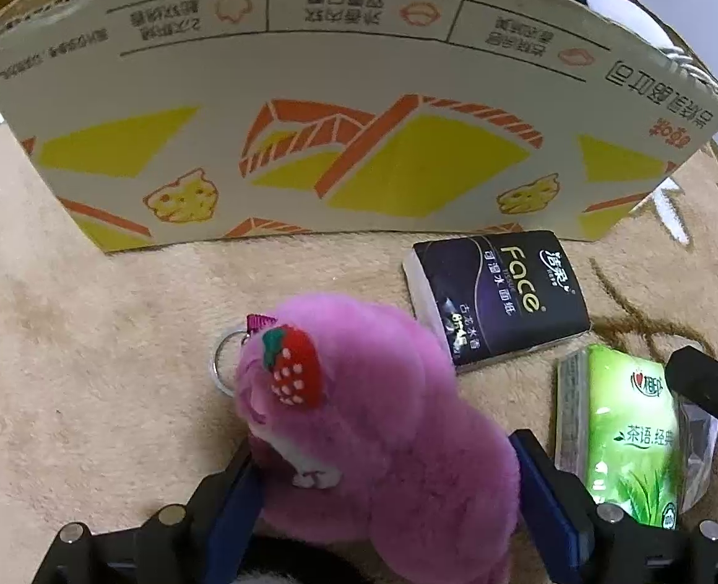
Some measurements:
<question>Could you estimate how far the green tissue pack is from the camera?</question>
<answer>98 mm.</answer>
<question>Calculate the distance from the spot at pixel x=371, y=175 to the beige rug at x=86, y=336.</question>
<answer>123 mm.</answer>
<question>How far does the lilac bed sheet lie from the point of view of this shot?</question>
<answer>Not visible.</answer>
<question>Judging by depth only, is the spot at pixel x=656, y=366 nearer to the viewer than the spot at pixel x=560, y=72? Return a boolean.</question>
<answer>False</answer>
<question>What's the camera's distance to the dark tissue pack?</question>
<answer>124 mm.</answer>
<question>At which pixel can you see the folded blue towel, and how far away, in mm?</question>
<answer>No folded blue towel visible.</answer>
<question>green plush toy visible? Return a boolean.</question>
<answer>False</answer>
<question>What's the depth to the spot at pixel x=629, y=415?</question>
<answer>100 mm.</answer>
